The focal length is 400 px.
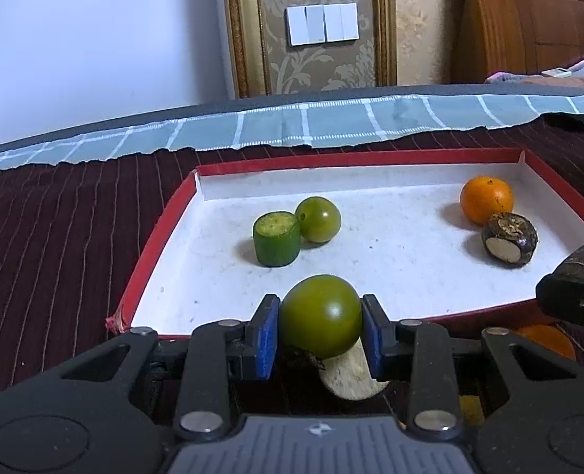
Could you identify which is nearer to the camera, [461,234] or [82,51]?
[461,234]

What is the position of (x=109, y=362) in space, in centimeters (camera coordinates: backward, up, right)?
(-8.7, -3.1, -4.5)

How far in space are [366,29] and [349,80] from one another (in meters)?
0.137

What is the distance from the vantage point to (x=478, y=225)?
0.291 metres

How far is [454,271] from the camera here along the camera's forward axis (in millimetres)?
255

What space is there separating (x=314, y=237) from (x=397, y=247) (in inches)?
2.39

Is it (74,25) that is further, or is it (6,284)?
(74,25)

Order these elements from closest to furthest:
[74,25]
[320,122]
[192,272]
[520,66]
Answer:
1. [192,272]
2. [320,122]
3. [74,25]
4. [520,66]

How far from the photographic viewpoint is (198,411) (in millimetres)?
67

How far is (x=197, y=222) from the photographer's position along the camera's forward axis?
1.077 ft

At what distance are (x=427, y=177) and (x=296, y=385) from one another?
0.232m

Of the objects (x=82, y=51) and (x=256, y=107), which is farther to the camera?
(x=82, y=51)

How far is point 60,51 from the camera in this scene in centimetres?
73.2

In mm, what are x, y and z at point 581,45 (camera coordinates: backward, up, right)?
(-1016, 666, 1021)

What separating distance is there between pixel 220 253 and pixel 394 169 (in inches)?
6.66

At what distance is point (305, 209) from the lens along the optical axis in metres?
0.285

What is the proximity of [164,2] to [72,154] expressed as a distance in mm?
467

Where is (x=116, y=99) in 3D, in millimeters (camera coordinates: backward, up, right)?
(-841, 316, -422)

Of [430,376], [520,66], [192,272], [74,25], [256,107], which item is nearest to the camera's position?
[430,376]

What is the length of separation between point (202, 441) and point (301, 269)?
21.7 cm

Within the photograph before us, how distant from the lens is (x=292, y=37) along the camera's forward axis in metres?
0.801

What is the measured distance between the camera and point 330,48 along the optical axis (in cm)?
84.9

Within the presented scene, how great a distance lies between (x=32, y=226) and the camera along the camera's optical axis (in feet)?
1.177
